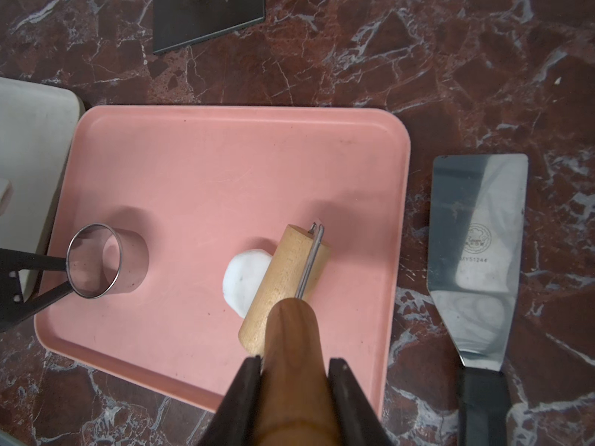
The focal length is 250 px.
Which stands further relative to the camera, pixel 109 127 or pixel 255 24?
pixel 109 127

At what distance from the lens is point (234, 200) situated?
9.99 inches

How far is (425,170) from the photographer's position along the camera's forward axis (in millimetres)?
219

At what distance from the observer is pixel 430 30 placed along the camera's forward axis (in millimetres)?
232

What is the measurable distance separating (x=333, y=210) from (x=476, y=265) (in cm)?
11.9

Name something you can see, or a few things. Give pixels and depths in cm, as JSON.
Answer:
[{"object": "pin", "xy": [284, 285], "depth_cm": 18.0}, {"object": "pink tray", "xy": [214, 162], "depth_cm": 26.4}, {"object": "dough", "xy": [244, 276], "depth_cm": 22.8}, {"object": "cutter", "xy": [129, 262], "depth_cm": 24.6}, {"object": "spatula", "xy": [479, 231], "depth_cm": 19.7}]

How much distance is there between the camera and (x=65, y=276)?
0.293 m

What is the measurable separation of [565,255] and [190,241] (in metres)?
0.320

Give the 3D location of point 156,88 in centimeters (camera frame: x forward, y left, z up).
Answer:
(29.8, 17.0, 15.0)

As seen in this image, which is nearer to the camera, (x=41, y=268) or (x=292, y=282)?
(x=292, y=282)

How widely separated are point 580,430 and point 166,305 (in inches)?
13.67

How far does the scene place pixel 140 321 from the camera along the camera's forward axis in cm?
26.3

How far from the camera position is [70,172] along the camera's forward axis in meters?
0.298

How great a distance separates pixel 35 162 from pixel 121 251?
224mm

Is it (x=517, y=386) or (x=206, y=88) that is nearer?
(x=517, y=386)

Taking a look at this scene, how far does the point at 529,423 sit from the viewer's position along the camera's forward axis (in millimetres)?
184

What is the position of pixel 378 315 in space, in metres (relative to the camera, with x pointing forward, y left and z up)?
(0.211, -0.067, -0.072)

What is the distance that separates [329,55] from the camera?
0.252 m
